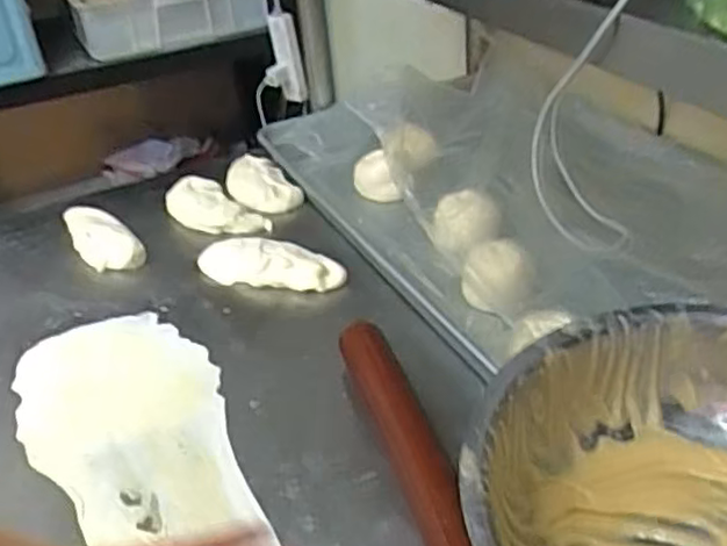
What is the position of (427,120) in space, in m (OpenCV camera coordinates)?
(0.085, -0.201, 0.992)

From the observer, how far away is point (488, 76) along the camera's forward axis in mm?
1056

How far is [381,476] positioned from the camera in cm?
55.8

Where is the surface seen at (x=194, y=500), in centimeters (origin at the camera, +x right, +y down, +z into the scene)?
(-12.4, 16.7, 55.5)

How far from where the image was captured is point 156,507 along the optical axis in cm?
55.3

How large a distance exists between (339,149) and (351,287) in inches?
11.50

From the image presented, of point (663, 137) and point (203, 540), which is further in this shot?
point (663, 137)

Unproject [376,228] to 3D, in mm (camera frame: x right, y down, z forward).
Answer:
(15, -50, 835)

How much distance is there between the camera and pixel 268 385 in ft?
2.157

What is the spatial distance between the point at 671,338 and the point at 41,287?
2.089ft

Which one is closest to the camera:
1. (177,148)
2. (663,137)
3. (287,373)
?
(287,373)

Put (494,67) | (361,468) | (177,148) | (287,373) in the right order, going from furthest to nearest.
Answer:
(177,148) > (494,67) > (287,373) > (361,468)

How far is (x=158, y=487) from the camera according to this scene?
0.569 m

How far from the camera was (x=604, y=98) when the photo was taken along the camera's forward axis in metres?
0.841

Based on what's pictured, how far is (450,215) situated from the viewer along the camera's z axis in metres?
0.781

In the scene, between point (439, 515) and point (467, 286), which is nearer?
point (439, 515)

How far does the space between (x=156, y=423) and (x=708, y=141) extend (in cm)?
65.6

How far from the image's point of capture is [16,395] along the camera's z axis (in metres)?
0.676

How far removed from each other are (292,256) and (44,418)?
0.276 meters

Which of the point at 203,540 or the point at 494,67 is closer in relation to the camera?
the point at 203,540

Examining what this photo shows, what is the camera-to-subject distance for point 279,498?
550 millimetres

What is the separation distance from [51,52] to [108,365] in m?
1.501

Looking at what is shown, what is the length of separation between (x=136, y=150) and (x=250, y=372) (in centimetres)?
161.9
